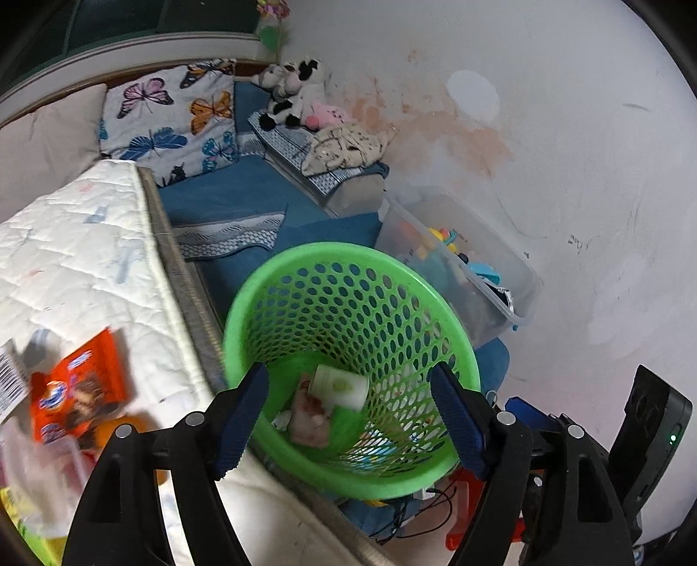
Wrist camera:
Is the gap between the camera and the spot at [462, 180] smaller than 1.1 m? Yes.
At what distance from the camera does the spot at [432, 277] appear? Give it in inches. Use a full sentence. The spot at [432, 277] has a depth from the camera of 23.4 in.
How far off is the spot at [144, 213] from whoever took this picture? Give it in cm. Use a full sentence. Along the camera's viewing axis, the spot at [144, 213] is 25.6 cm out.
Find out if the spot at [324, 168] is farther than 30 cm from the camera Yes.
